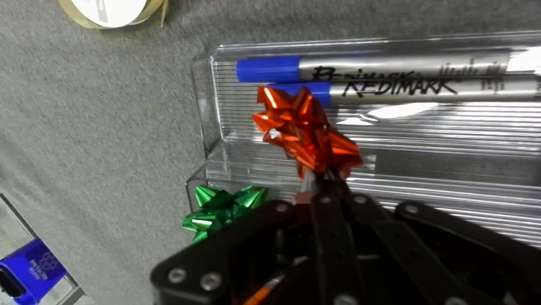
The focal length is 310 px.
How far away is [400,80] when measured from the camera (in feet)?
0.633

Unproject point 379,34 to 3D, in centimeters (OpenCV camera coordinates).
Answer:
(6.8, -7.5, 19.5)

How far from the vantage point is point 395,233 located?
0.322 feet

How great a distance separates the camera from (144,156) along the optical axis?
0.309m

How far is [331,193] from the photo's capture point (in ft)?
0.446

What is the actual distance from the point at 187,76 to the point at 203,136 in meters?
0.053

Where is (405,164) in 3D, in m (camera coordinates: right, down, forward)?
(0.093, 0.007, 0.215)

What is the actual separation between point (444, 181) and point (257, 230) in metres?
0.159

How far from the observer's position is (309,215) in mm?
123

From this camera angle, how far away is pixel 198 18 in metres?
0.227

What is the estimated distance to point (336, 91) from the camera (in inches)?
8.03

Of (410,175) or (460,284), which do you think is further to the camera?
(410,175)

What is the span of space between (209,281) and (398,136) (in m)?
0.169

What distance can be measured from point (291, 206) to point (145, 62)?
0.665 ft

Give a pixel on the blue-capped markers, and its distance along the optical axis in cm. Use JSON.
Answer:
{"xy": [380, 70], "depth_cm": 19.2}

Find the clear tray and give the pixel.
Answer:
(236, 121)

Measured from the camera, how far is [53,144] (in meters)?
0.342

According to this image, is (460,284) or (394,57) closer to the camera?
(460,284)
